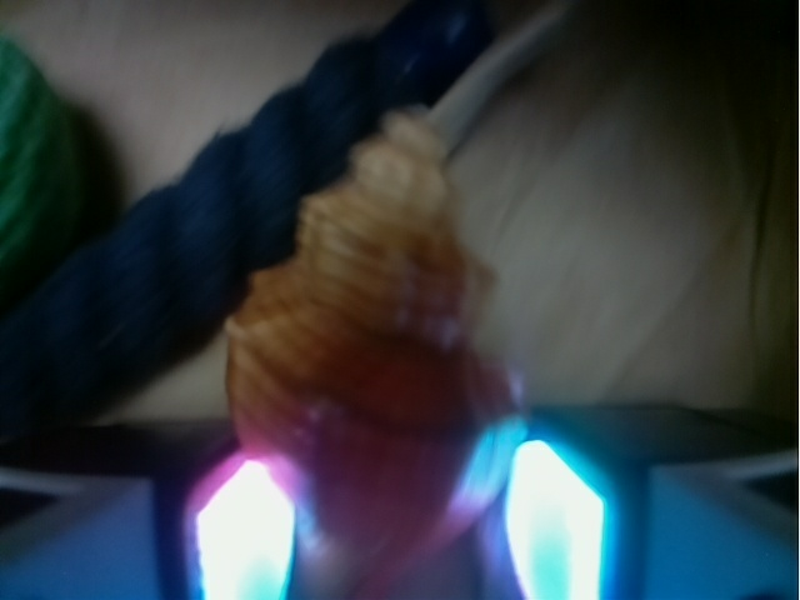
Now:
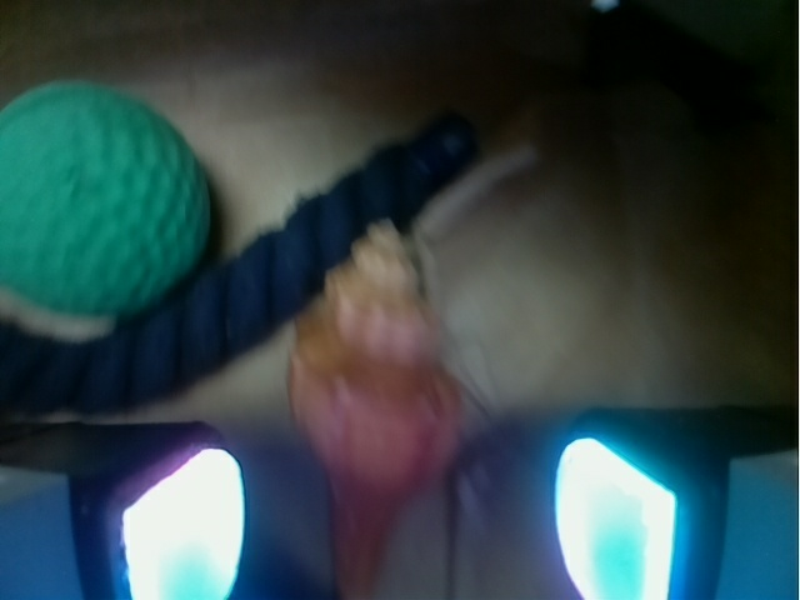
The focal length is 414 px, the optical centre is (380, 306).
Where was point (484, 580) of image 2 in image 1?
out of view
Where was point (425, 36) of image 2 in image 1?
out of view
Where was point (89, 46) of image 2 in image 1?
out of view
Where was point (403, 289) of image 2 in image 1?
moved
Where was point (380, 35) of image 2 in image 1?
out of view
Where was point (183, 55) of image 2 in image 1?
out of view
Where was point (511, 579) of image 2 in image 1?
out of view
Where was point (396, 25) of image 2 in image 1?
out of view
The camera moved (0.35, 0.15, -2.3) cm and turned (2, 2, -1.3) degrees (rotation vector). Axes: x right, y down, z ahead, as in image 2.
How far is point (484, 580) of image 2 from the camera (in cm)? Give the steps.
Match in image 1: out of view, so can't triangulate
Depth ≈ 9.3 cm
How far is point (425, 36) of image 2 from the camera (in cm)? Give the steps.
Match in image 1: out of view, so can't triangulate
Depth ≈ 8.9 cm
